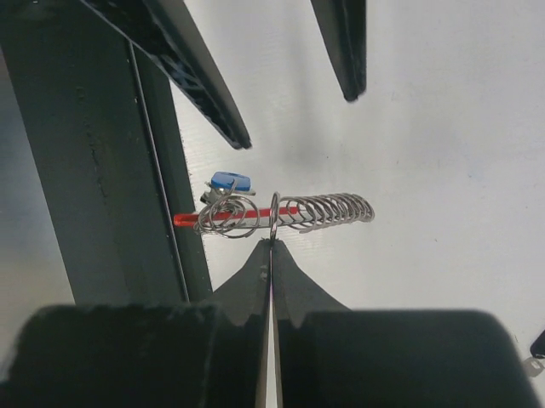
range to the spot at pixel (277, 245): 136 millimeters
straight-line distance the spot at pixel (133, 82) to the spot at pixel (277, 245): 294 millimeters
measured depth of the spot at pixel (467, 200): 358 millimeters
